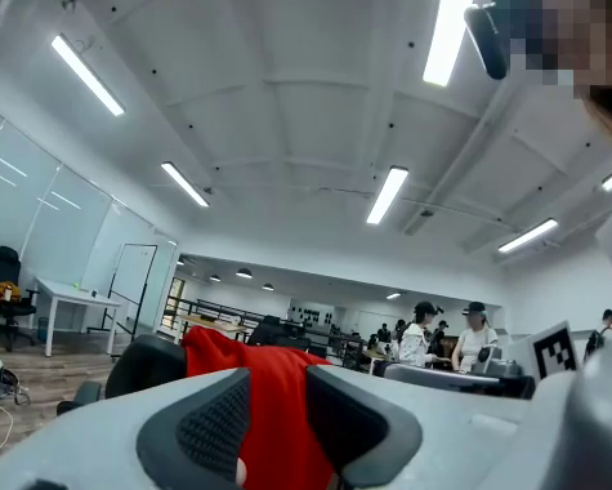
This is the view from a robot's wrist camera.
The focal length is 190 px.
How much distance separates the camera from the point at (226,147)? I need it in feet. No need to be exact. Number only. -> 11
depth from camera for the point at (419,165)
I need it in feet. No need to be exact. Number only. -> 10
Is the camera more than 5.8 feet away from the point at (177,146)? (yes/no) -> yes
What distance is the point at (186,252) from the camera at? I need it in feet. No need to be exact. Number only. -> 15
Which is nearest the camera out of the point at (276,294) and the point at (235,163)? -> point at (235,163)
Guess how far the point at (455,307) is from the lens. I need it in feet. No need to be exact. Number only. -> 16
Can you measure the point at (177,146) to the point at (276,294)? I need it in feet. No need to be exact. Number only. -> 14
